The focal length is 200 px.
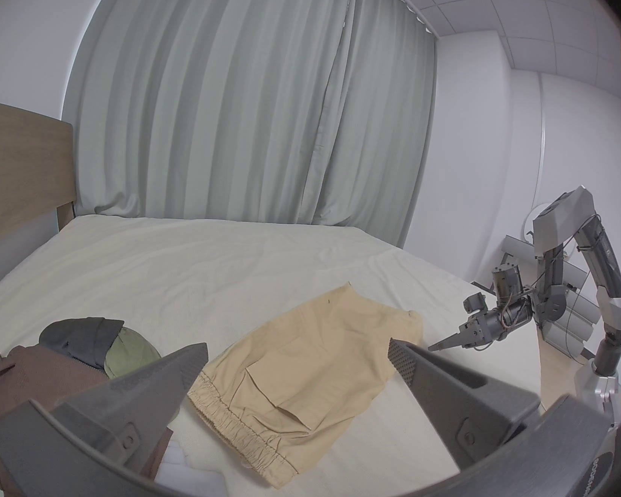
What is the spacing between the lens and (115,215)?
0.704m

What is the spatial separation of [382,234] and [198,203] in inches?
66.02

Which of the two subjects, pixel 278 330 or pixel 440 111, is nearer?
pixel 278 330

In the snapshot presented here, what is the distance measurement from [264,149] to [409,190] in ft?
5.058

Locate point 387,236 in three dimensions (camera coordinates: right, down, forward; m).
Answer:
(0.810, -0.130, 1.998)

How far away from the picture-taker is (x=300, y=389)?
9.48 inches

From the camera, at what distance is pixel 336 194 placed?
1464mm

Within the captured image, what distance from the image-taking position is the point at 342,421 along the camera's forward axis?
0.198 metres

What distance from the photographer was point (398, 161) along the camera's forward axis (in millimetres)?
1665

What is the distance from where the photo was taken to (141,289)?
0.349 metres

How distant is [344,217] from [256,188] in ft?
2.513

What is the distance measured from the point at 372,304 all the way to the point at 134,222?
104.2 centimetres

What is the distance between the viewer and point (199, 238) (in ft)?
2.394

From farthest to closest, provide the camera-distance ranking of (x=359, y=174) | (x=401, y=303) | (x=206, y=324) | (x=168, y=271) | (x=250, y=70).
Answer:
(x=359, y=174)
(x=250, y=70)
(x=401, y=303)
(x=168, y=271)
(x=206, y=324)

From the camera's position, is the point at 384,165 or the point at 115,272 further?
the point at 384,165

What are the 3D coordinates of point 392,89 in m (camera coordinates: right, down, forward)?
(0.737, -1.362, 1.342)

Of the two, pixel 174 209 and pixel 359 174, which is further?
pixel 359 174

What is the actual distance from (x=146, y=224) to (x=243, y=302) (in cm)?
70.4

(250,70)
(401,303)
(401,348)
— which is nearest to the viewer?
(401,348)

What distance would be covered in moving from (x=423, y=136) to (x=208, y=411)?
2441 mm

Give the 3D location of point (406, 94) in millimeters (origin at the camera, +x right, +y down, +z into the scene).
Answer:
(931, -1427, 1443)

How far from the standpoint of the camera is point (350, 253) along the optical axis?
97.5 cm

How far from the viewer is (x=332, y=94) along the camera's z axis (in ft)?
3.600
